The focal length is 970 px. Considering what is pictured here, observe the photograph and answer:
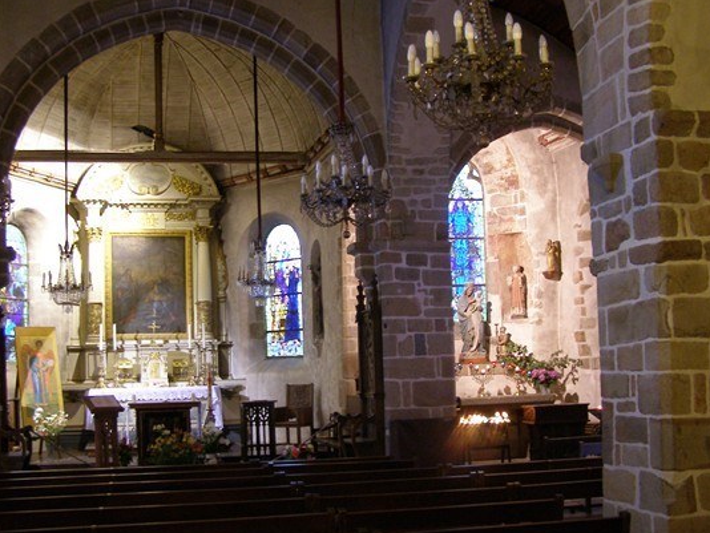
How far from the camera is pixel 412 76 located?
638cm

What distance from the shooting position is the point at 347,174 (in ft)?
26.4

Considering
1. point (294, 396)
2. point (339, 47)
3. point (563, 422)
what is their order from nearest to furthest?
point (339, 47), point (563, 422), point (294, 396)

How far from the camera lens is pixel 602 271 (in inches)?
224

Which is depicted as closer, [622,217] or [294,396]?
[622,217]

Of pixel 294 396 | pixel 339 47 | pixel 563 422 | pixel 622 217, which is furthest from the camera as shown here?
pixel 294 396

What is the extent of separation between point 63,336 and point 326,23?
8.95 meters

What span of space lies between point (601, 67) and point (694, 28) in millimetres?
581

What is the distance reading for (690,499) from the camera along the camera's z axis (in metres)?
5.03

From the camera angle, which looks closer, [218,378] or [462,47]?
[462,47]

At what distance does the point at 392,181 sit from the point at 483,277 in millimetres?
5196

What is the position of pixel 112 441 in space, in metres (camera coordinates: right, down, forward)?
(-2.86, 2.07, 11.30)

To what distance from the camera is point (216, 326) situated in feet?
59.6

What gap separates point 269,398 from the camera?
17.7 metres

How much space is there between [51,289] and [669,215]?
11.4m

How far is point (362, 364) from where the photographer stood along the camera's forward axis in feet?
38.5

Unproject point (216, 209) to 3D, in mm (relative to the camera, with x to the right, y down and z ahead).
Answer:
(-2655, -1092, 18421)

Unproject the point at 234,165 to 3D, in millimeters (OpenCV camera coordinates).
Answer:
(-2249, -1887, 18040)

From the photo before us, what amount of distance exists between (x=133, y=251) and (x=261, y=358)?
314 cm

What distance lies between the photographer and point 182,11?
11283 millimetres

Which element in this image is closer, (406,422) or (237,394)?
(406,422)

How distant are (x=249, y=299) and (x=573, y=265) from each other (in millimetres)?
6119

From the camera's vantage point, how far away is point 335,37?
11492 millimetres
